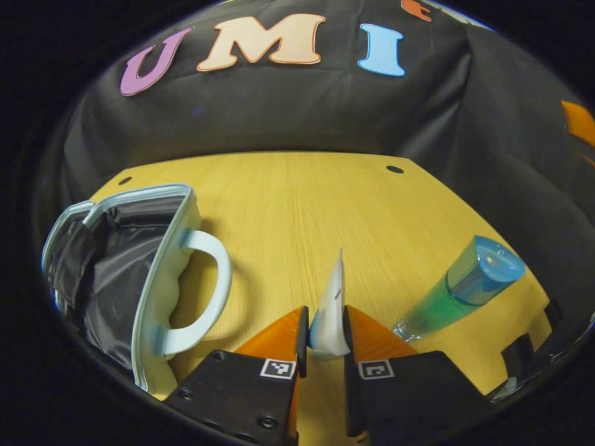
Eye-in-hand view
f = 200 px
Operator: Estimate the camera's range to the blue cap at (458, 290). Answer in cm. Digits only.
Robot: 7.9
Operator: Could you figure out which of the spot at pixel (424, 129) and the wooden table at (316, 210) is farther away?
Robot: spot at pixel (424, 129)
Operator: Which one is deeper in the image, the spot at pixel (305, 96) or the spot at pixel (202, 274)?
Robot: spot at pixel (305, 96)
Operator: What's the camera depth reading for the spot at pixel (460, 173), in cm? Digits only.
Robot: 58.1
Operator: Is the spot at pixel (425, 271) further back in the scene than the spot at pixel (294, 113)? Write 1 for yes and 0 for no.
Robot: 0
